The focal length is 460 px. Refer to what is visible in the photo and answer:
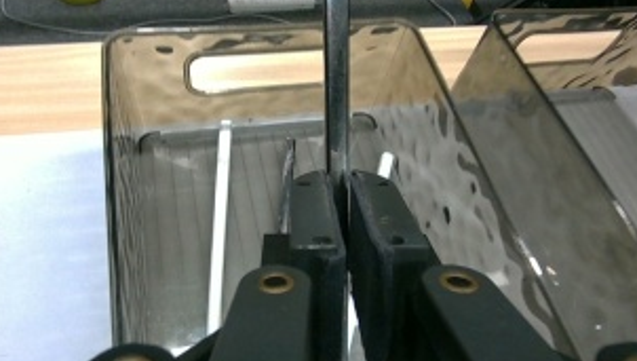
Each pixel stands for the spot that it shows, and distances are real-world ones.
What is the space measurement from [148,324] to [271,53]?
14.5 centimetres

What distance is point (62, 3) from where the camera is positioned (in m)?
1.223

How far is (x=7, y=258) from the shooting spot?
0.704 feet

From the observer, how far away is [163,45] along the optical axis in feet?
0.706

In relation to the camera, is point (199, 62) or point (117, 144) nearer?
point (117, 144)

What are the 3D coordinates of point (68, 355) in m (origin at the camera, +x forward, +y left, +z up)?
(0.198, 0.111, -0.078)

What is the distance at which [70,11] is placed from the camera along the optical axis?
1214mm

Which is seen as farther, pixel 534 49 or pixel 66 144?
pixel 534 49

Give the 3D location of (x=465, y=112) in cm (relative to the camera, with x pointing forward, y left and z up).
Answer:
(29.3, -9.3, 4.3)

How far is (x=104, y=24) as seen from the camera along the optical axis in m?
1.212

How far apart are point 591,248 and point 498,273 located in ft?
0.178

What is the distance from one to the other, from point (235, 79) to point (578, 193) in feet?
0.594

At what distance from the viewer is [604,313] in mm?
214

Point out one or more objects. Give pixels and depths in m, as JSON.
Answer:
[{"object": "thin metal rod", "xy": [338, 41], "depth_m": 0.100}]

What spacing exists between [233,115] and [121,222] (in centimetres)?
12.1

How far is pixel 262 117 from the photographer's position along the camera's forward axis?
28.2 cm

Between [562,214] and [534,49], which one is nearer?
[562,214]

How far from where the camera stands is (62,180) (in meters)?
0.241
